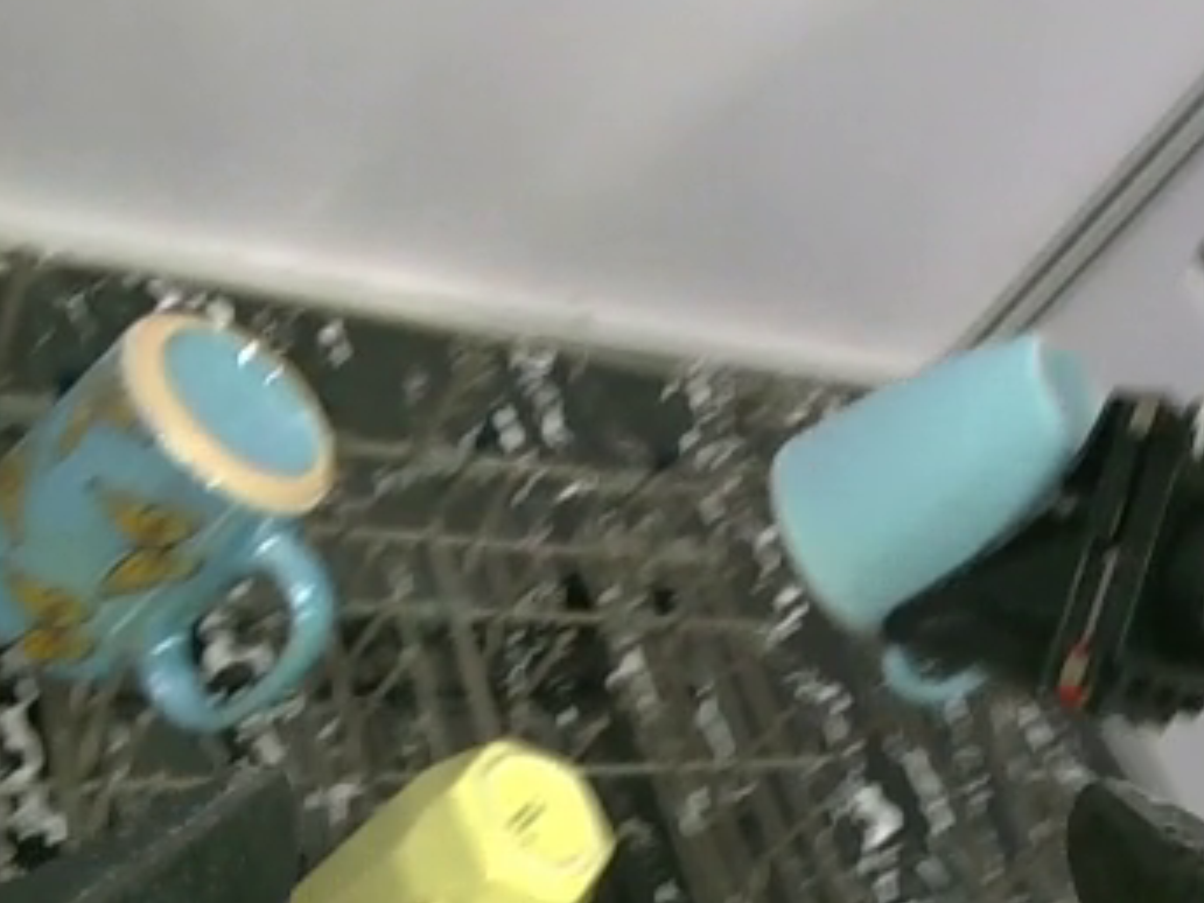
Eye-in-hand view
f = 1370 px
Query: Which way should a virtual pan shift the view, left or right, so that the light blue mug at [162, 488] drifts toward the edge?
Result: right
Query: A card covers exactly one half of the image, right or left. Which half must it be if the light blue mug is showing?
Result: right
